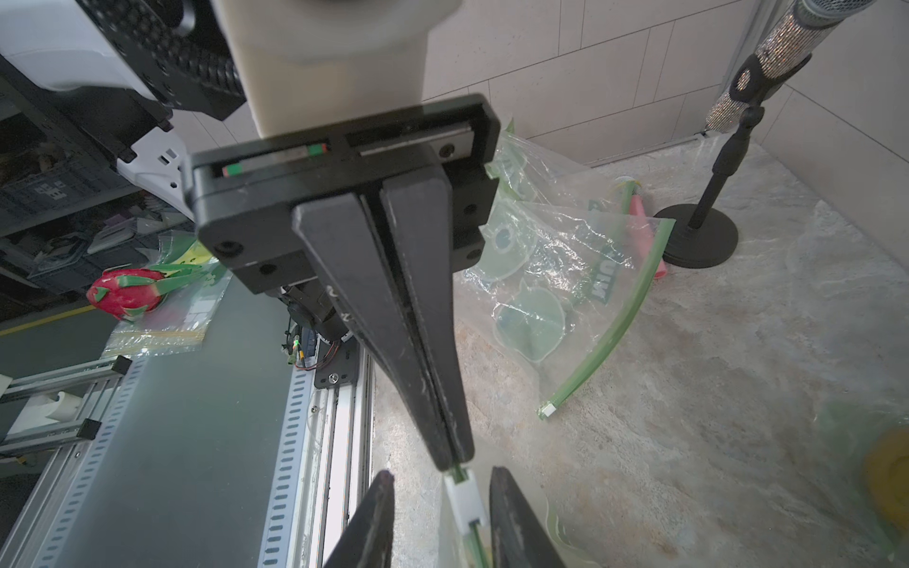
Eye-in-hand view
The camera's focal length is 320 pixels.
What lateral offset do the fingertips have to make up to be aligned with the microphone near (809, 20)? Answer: Right 11.8 in
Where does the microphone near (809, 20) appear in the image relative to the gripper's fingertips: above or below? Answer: Above
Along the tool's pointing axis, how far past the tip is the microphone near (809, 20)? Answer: 10.7 in
